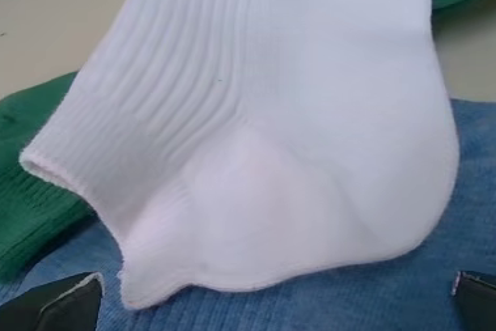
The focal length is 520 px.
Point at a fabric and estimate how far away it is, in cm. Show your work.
Location: (265, 144)
Edge pixels: (25, 150), (442, 82)
Apparent span = sqrt((442 - 25)^2 + (150 - 82)^2) = 423 px
Physical span ≈ 9.4 cm
Depth = focal length * physical span / apparent span = 520 * 9.4 / 423 = 11.6 cm
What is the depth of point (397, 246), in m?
0.101
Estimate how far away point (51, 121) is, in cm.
11.1
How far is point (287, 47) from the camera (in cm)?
12.9
